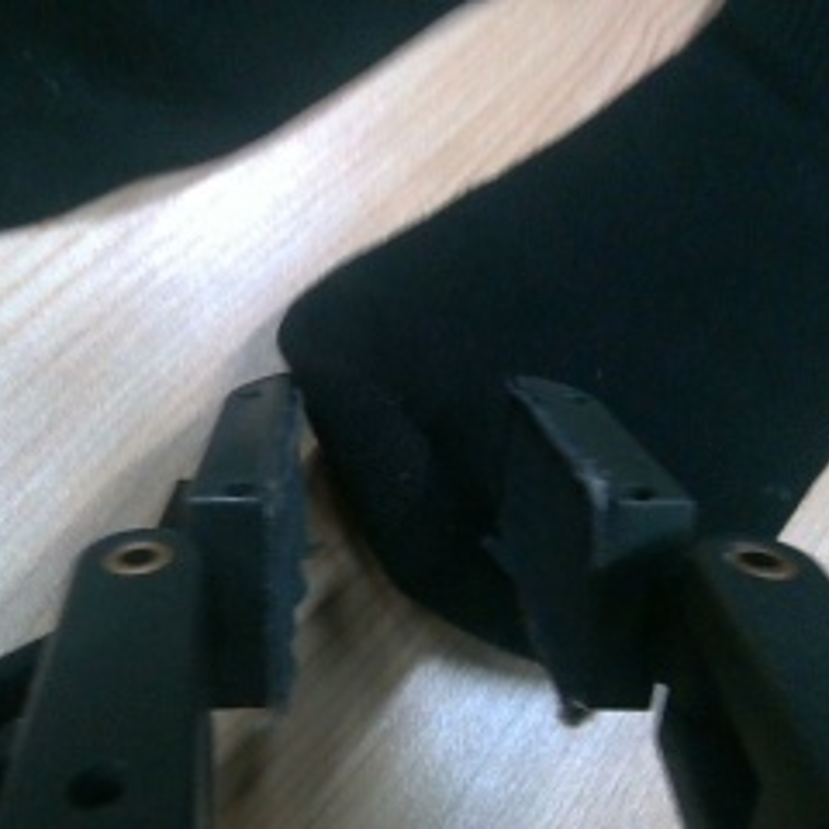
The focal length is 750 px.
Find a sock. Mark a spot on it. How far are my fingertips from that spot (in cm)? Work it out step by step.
Where the fingertips would meet: at (403, 458), depth ≈ 11.2 cm
Sock: at (713, 264), depth ≈ 15.0 cm
Ahead = object depth - fingertip depth = 15.0 - 11.2 = 3.8 cm
Right of the fingertips ≈ 6.6 cm
Down from the fingertips ≈ -3.7 cm
Straight-line distance = sqrt(ahead^2 + right^2 + down^2) = sqrt(3.8^2 + 6.6^2 + (-3.7)^2) = 8.5 cm
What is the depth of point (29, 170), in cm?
12.6
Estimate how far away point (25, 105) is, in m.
0.129
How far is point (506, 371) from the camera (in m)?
0.118
